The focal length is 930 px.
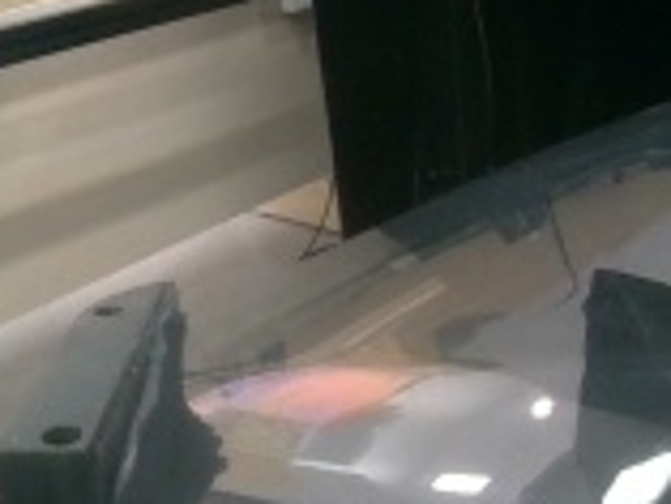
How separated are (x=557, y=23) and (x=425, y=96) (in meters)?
0.22

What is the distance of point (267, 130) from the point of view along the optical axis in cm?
174.5

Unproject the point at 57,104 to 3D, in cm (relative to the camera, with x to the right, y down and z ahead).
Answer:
(-43.4, -22.9, 144.3)

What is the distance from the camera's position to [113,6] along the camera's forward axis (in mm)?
1058

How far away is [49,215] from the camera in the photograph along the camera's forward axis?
147.4 centimetres

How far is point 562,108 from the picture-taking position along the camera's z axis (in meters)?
1.43

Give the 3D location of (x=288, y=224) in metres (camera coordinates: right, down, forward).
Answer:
(-0.111, -0.062, 2.145)

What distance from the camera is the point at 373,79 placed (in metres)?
1.40

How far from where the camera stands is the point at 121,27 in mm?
1064

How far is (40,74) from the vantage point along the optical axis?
141.4 centimetres

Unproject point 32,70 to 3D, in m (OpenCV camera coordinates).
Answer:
(-0.461, -0.274, 1.402)

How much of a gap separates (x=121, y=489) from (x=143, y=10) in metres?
1.07

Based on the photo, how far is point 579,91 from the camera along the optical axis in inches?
55.30

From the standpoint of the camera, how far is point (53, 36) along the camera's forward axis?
3.322 feet
